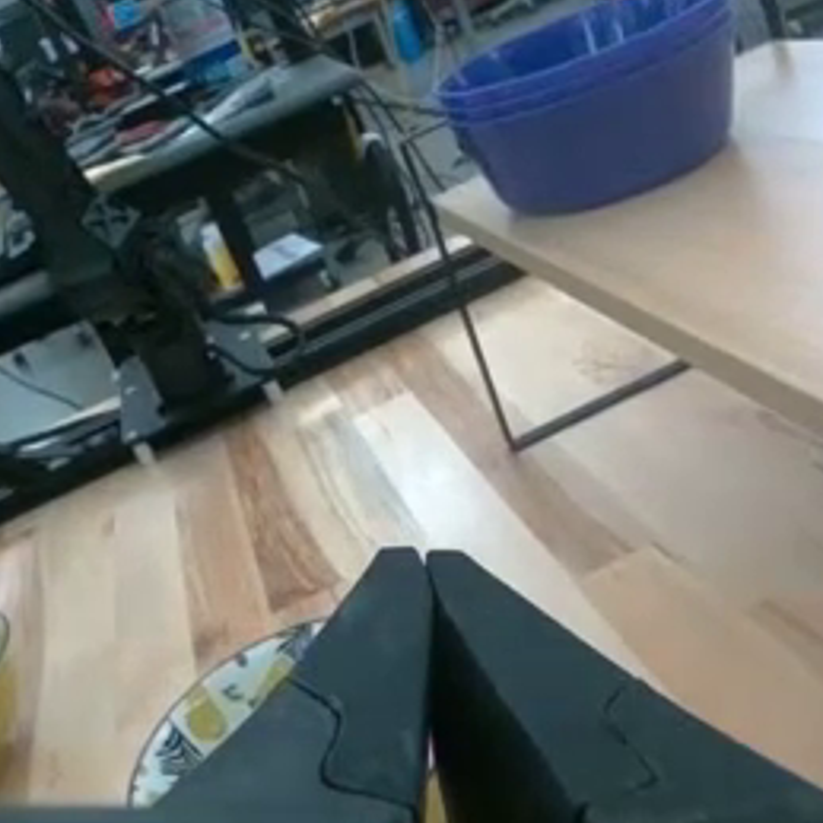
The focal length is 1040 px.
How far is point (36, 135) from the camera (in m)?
0.676
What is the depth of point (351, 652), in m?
0.079
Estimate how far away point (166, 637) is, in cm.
54.0
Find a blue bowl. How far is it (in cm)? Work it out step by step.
Location: (567, 157)
Endpoints: (490, 182), (731, 85)
Size in the image = √((731 − 490)² + (182 − 85)²) = 260 px
Actual size ≈ 9.4 cm
Distance from the camera = focal length × actual size / size in the image = 1040 × 9.4 / 260 = 37.6 cm
